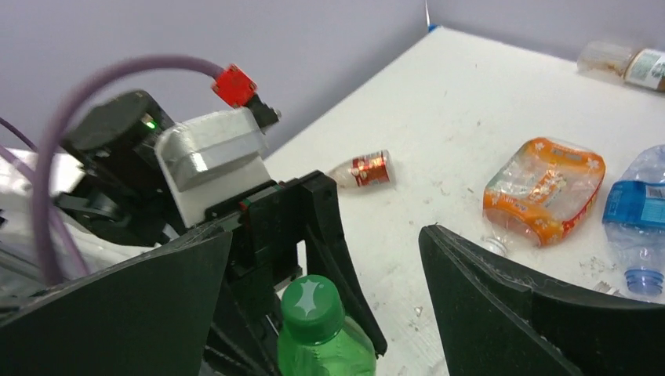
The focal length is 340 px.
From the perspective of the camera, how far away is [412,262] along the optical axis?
509mm

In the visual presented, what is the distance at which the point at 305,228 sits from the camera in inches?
9.13

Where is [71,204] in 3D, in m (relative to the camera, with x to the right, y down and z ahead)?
(-0.214, 0.014, 0.278)

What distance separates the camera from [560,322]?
2.38 inches

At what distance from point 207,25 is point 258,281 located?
540mm

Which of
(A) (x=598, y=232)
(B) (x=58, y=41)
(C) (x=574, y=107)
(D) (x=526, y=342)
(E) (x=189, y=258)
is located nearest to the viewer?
(D) (x=526, y=342)

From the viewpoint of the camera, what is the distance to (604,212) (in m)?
0.45

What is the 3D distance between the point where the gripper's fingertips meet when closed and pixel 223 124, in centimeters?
6.7

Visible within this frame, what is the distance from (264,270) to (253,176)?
0.07 metres

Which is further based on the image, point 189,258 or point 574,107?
point 574,107

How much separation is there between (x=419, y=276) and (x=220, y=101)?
19.79 inches

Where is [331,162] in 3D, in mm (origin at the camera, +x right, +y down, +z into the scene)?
(3, -51, 697)

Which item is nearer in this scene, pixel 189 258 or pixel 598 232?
pixel 189 258

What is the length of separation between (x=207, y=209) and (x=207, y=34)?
52.8 cm

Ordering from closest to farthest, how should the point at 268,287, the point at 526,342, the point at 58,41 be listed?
the point at 526,342
the point at 268,287
the point at 58,41

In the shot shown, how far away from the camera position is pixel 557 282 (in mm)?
84

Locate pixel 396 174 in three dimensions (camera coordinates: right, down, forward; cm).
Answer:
(12.1, -2.4, 62.2)

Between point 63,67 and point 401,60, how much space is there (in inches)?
26.63

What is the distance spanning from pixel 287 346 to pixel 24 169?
0.30 m

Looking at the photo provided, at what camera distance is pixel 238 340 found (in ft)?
0.59

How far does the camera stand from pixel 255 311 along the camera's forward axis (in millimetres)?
237

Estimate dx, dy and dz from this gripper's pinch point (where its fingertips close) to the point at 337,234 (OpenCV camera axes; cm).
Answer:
(0.8, 1.3, 7.8)

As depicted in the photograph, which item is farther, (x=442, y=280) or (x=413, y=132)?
(x=413, y=132)

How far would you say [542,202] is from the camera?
1.494 ft

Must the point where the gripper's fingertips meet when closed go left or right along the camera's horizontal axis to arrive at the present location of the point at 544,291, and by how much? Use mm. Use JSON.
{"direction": "right", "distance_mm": 49}

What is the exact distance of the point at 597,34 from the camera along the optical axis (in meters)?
0.59

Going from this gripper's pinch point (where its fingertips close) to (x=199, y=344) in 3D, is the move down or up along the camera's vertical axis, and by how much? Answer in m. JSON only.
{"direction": "down", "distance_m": 0.036}
